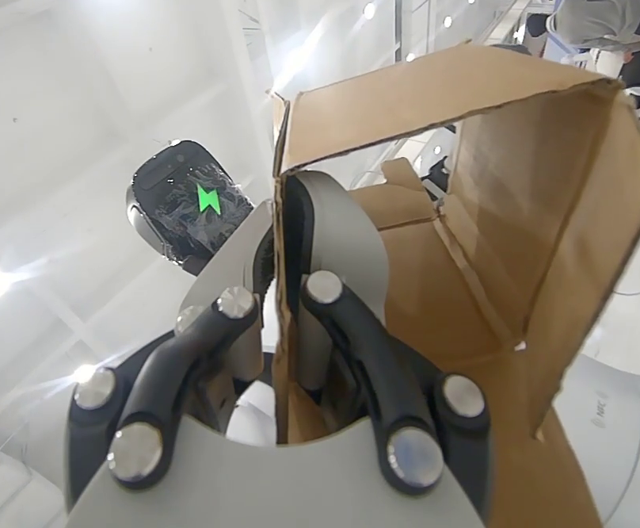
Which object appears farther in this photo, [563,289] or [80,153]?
[80,153]

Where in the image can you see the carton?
[512,169]

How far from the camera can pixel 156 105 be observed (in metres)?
3.053

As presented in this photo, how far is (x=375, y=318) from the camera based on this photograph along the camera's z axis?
86mm

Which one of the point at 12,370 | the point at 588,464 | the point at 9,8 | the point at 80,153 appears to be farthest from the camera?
the point at 12,370

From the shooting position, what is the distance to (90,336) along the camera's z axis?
11.596 ft

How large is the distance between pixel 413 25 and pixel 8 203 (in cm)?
560.5

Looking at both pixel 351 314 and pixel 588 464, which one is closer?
pixel 351 314

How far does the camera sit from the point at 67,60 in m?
2.393

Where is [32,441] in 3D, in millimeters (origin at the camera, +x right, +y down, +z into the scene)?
(-2687, 1729, 3439)

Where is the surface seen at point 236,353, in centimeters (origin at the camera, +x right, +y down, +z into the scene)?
(-1.8, 1.9, 8.7)

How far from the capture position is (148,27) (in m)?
2.698

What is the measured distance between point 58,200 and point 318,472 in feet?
11.535

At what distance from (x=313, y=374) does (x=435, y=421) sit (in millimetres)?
32

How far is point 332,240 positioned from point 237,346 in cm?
3.6

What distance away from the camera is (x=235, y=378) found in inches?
3.61

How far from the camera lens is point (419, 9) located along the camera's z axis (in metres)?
5.168

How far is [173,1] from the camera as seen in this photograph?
107.88 inches
